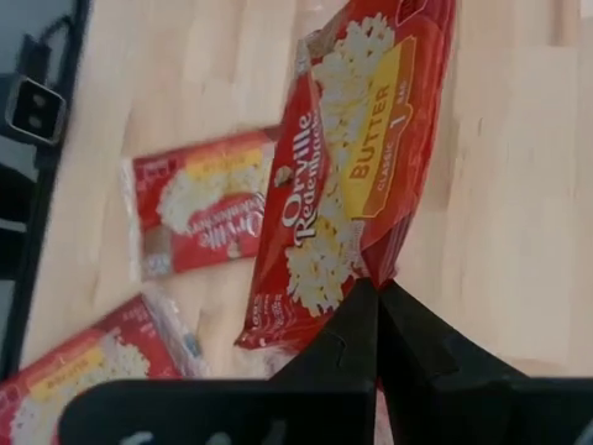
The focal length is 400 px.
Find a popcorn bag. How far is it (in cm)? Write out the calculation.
Location: (193, 186)
Opposite edges: (192, 146), (217, 262)
Size in the image = √((217 − 192)² + (262 − 146)²) = 119 px
Actual size ≈ 9.9 cm
Distance from the camera = focal length × actual size / size in the image = 400 × 9.9 / 119 = 33.3 cm
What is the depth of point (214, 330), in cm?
31.5
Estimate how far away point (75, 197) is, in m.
0.344
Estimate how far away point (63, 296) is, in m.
0.333
